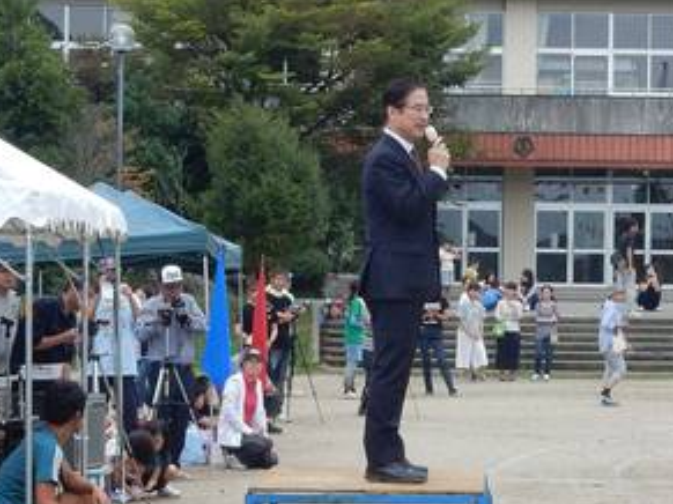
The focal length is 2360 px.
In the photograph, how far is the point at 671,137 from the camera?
61.7 metres

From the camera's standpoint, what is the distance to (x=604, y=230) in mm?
63398

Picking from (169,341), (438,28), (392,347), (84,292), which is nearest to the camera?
(392,347)

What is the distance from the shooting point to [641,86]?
62854mm

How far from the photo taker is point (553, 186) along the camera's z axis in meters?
63.5

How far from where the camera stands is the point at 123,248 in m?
23.3

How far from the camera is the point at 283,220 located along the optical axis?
4710cm

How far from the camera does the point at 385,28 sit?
54.9 metres

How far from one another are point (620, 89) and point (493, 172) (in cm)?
405

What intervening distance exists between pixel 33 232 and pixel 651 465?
11.4m

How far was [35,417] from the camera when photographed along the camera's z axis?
46.6 ft

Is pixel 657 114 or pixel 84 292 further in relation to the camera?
pixel 657 114

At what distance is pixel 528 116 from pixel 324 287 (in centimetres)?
1083

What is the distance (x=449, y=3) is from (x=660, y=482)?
35062 millimetres

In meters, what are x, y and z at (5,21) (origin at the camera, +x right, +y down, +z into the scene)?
(-6.66, -4.63, 47.30)

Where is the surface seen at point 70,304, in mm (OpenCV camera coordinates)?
(-2553, 499, 22656)

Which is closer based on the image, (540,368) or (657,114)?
(540,368)

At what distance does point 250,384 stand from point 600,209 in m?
40.6

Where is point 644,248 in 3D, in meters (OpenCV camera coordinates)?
(8.20, -0.09, 63.02)

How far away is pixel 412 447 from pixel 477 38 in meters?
37.1

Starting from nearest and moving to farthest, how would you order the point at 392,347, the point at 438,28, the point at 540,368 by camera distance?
the point at 392,347, the point at 540,368, the point at 438,28

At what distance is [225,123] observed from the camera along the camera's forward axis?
48136mm

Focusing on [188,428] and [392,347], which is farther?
[188,428]
